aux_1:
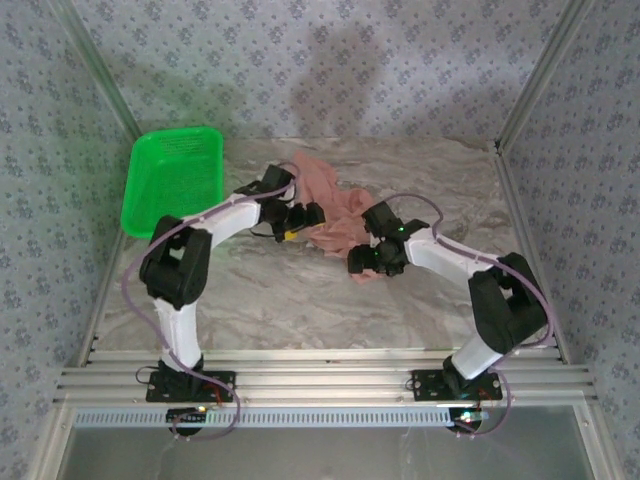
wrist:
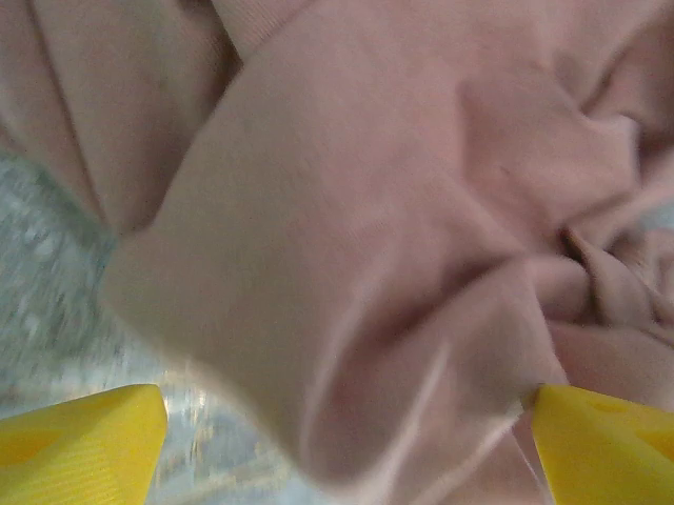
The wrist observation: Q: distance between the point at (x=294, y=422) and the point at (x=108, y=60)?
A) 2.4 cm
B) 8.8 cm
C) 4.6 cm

B)

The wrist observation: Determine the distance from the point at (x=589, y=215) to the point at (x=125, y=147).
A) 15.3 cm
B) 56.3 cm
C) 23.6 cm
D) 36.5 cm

A)

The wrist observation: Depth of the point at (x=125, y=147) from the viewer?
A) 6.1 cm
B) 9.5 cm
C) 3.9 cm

B)

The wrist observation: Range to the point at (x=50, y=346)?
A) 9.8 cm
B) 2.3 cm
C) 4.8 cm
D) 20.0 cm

A)

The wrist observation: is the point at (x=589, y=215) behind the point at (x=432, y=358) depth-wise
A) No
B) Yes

B)

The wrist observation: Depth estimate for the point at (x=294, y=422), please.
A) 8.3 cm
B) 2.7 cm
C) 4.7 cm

A)

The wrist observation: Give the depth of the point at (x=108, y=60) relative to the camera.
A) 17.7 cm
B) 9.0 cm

B)

